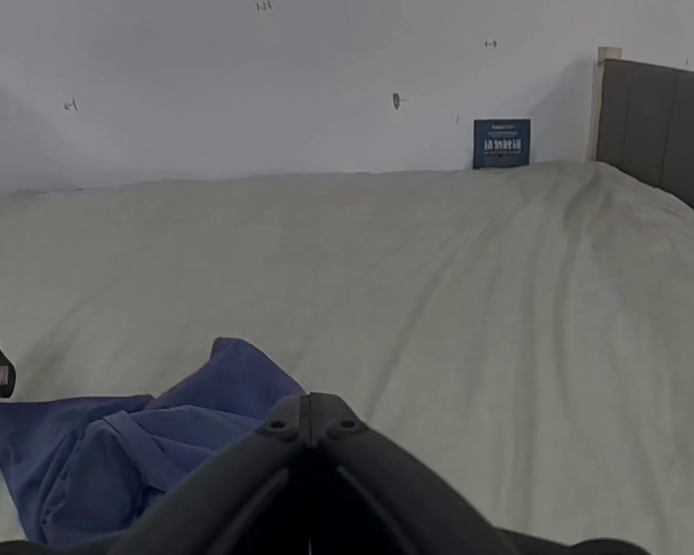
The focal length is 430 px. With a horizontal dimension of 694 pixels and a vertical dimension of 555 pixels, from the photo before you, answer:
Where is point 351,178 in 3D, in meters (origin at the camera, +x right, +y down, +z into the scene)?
(0.013, -0.249, 1.060)

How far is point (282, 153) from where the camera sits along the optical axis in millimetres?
1160

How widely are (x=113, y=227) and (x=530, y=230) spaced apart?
0.827 metres

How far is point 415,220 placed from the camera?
0.793 meters

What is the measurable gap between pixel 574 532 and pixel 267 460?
32.8 centimetres

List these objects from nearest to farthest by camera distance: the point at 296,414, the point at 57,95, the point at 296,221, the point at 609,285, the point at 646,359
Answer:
the point at 296,414 < the point at 646,359 < the point at 609,285 < the point at 296,221 < the point at 57,95

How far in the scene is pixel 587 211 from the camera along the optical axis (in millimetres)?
749

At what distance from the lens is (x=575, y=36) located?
0.992 meters

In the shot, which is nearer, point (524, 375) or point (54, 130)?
point (524, 375)

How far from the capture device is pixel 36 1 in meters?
0.877

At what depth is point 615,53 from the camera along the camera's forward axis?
934 mm

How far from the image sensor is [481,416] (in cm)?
39.7

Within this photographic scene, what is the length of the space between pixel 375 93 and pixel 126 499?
1.081 metres

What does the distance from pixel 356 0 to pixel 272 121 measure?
15.87 inches

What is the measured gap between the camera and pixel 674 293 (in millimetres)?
502

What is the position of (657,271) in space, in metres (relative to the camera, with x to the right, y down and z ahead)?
(0.473, 0.005, 0.551)

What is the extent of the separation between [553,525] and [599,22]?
4.190ft

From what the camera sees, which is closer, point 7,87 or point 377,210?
point 377,210

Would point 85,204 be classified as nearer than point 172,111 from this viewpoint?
Yes

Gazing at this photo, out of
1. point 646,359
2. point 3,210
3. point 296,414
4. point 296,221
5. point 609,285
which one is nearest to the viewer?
point 296,414

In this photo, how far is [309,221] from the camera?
816mm

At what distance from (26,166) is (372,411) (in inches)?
55.66

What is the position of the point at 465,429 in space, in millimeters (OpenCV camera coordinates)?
(113, 145, 385)
